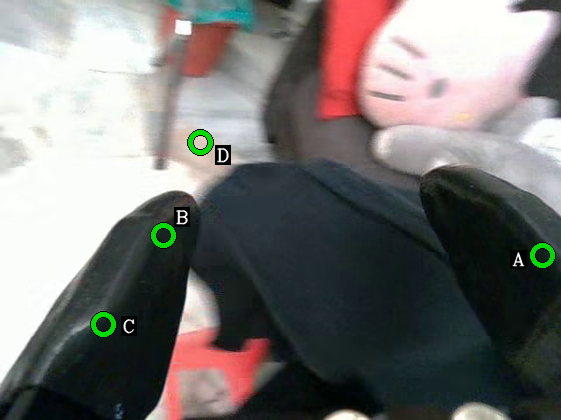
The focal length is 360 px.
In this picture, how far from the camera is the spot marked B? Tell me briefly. Close to 7.2 cm.
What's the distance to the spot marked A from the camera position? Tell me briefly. Looks like 6.3 cm.
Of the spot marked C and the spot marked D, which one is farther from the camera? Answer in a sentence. That would be the spot marked D.
